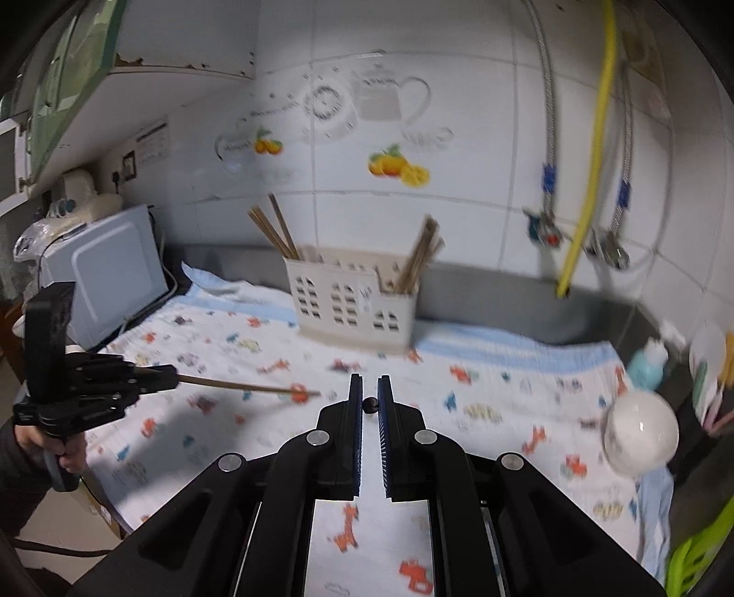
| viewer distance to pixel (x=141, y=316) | 20.7 in |
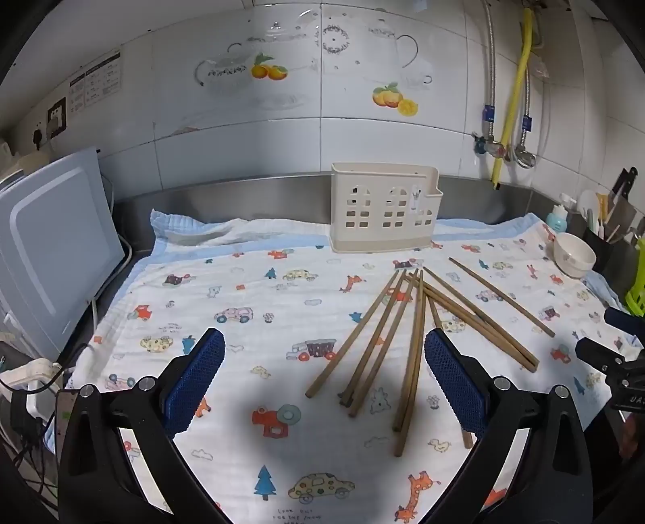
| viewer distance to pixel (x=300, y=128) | 16.1 in |
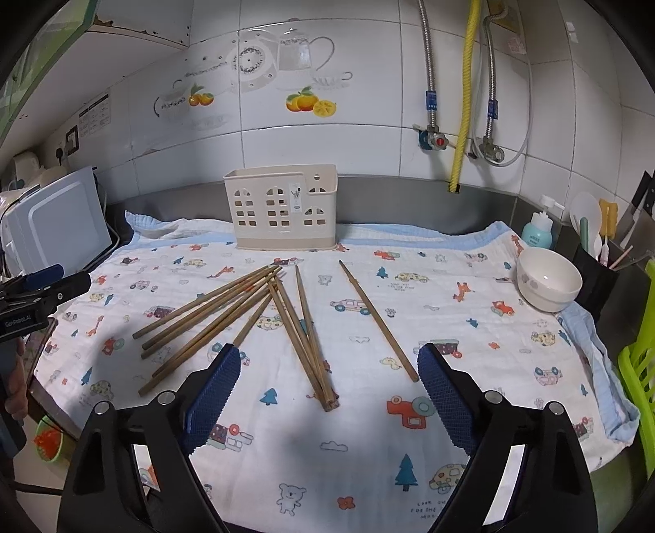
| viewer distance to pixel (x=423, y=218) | 20.0 in |
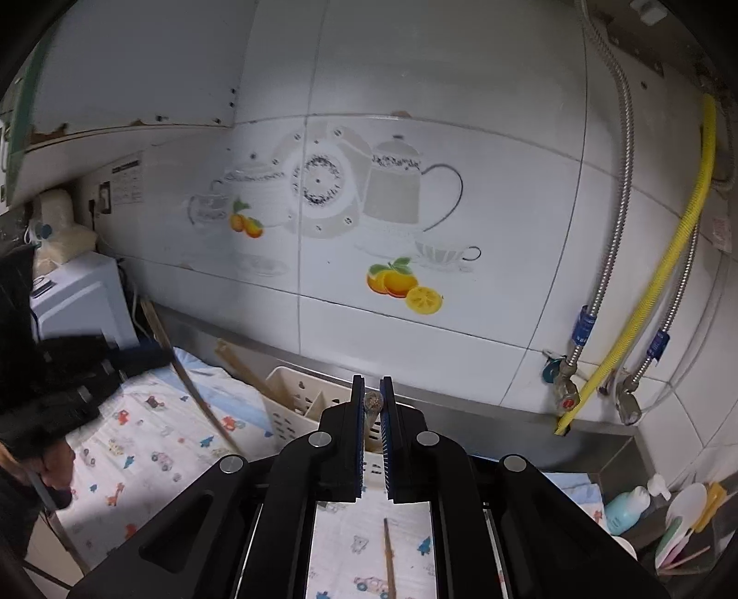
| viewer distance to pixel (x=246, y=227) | 14.9 in |
